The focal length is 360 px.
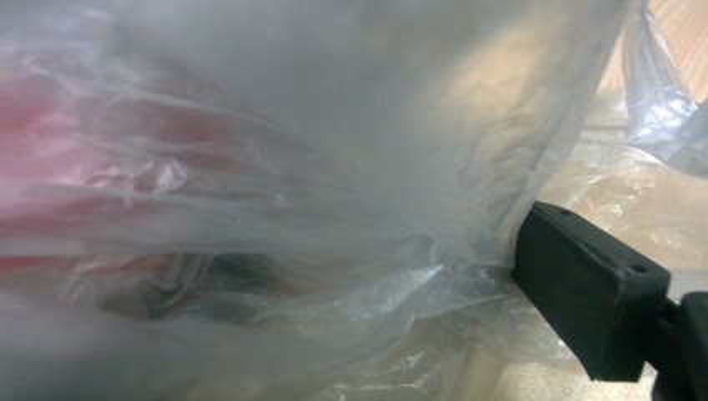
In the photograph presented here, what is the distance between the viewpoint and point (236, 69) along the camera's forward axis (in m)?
0.087

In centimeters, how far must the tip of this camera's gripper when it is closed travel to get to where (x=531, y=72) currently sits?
6.8

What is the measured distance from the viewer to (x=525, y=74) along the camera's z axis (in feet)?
0.377

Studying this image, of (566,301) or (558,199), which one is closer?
(566,301)

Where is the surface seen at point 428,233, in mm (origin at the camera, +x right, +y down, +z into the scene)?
(17, 7, 84)

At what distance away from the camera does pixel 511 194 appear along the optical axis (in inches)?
3.38

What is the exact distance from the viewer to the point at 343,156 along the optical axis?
8.8 cm

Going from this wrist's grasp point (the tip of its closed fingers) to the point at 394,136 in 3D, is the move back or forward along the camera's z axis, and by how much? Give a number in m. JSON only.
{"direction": "back", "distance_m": 0.020}

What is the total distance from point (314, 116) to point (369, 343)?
5.5 cm

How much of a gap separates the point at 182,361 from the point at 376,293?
1.58 inches

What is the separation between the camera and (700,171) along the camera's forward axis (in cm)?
10.3

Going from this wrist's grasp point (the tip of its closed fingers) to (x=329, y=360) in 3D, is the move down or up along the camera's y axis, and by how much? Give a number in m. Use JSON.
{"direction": "down", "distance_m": 0.025}

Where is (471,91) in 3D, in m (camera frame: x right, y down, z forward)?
(0.035, -0.033, 0.109)

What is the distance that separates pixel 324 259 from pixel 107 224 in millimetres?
44

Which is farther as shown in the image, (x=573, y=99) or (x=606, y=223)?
(x=573, y=99)

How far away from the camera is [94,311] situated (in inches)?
2.69

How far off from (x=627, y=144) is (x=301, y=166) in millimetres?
100

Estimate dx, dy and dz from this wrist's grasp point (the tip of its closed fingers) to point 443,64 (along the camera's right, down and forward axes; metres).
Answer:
(0.018, -0.050, 0.000)

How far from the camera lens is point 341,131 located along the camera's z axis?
91 mm

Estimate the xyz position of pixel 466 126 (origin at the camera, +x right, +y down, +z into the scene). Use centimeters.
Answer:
(3.0, -2.0, 9.6)

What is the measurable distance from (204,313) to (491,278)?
62mm

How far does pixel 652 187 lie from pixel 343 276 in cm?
8.7

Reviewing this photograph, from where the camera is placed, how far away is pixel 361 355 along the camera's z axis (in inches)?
2.90

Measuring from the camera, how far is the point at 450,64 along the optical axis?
0.114m

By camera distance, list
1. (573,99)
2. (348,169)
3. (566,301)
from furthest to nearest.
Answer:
(573,99) > (348,169) > (566,301)

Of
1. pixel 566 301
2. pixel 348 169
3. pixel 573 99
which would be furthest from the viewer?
pixel 573 99

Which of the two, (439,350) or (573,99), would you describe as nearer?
(439,350)
